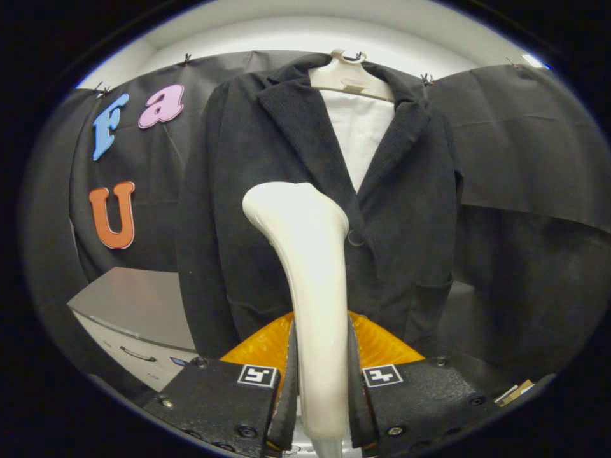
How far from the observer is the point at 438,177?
237mm

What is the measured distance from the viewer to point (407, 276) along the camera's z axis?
0.242 metres

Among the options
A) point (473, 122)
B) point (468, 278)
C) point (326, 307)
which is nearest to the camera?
point (326, 307)

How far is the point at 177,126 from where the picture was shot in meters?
0.519

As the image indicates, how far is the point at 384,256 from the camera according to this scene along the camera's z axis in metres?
0.235

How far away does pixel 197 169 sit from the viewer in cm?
20.9

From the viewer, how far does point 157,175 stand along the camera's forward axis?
0.551 metres

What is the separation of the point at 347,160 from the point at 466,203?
2.160 ft

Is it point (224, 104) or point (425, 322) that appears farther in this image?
point (425, 322)

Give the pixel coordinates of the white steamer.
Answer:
(307,254)

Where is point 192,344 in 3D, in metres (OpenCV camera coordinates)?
(-0.197, 0.218, 0.248)

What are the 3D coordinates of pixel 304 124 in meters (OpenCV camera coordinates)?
(-0.004, -0.134, 0.203)

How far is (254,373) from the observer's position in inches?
2.46

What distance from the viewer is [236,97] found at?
19.8cm

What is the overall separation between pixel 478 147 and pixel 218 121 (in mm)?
814

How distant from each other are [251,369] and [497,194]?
0.780m

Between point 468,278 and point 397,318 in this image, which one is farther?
point 468,278

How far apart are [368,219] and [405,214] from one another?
2.14 inches
